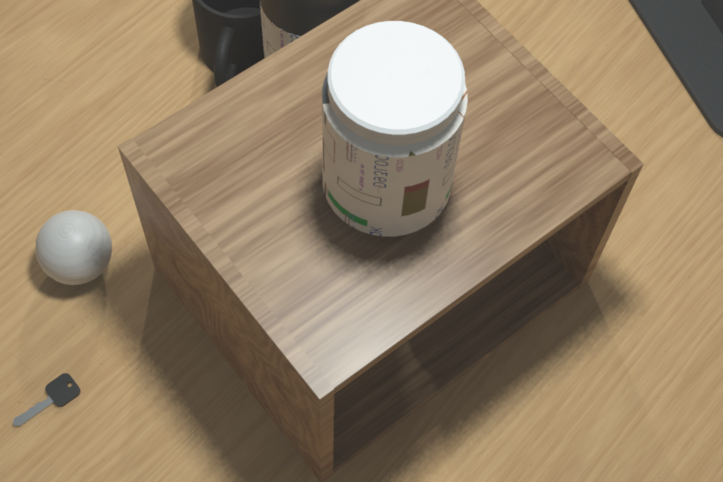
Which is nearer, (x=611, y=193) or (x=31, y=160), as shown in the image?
(x=611, y=193)

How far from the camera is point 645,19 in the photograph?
3.349 feet

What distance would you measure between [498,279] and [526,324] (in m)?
0.042

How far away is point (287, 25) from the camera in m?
0.822

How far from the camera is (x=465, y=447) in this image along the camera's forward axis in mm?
847

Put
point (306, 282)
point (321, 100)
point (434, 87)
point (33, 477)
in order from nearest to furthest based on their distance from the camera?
point (434, 87)
point (306, 282)
point (321, 100)
point (33, 477)

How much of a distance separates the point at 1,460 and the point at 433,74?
0.437 metres

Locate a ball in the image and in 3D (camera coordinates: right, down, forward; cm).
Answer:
[73, 247], at (-21.2, 0.5, 85.4)

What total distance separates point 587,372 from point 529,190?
20.0cm

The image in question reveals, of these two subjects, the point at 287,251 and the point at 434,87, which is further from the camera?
the point at 287,251

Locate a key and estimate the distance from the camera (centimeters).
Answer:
(55, 396), 85.4 centimeters

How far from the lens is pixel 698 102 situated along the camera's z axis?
0.982m

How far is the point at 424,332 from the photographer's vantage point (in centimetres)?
87.7

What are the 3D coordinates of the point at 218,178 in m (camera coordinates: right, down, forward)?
(-0.091, -0.039, 0.738)

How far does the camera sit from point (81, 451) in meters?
0.839

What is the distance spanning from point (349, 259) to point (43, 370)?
0.288m

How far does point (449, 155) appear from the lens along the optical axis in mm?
660

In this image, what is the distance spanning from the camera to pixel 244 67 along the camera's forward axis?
0.968m

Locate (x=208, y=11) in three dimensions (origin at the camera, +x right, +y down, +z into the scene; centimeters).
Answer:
(-12.1, -18.1, 91.4)
